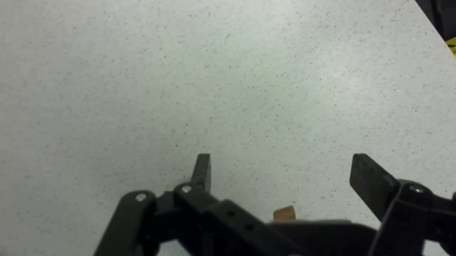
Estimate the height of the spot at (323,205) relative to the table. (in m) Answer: 0.000 meters
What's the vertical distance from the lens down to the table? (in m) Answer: 0.303 meters
